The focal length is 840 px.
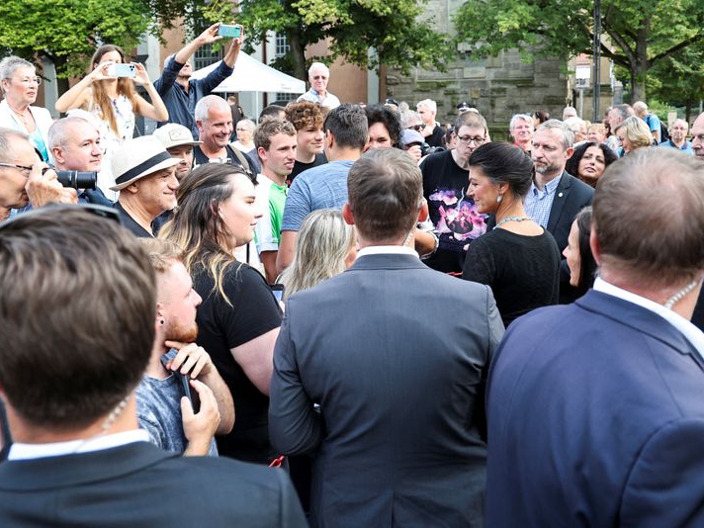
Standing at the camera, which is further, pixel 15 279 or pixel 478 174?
pixel 478 174

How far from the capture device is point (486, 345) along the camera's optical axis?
2.67 metres

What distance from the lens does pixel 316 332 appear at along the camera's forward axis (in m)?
2.67

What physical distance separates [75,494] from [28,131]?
584 centimetres

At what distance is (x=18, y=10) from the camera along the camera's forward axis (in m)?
29.5

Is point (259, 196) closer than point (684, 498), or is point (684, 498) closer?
point (684, 498)

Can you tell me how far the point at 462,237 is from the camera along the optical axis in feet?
19.4

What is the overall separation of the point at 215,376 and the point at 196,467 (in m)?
1.47

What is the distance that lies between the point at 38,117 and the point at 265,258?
2.61 m

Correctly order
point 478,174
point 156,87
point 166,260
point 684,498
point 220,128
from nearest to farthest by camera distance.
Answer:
1. point 684,498
2. point 166,260
3. point 478,174
4. point 220,128
5. point 156,87

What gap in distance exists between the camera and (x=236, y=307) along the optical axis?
3.15 m

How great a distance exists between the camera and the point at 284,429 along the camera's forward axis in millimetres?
2739

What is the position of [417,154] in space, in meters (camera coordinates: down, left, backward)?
(-1.14, -0.69, -8.80)

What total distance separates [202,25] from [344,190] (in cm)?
2826

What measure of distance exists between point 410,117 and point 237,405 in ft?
27.6

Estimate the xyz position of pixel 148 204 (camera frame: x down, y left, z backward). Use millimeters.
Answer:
(-305, 1036, -4303)

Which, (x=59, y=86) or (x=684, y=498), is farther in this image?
(x=59, y=86)

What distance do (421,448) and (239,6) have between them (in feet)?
96.5

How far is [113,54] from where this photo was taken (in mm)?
6739

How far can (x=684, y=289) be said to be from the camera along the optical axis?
73.4 inches

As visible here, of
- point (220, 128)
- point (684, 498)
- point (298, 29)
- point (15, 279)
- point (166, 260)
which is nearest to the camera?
point (15, 279)

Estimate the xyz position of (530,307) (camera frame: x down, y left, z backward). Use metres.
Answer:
(0.21, -0.89, -4.20)

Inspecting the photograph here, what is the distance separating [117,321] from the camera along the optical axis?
4.36 feet
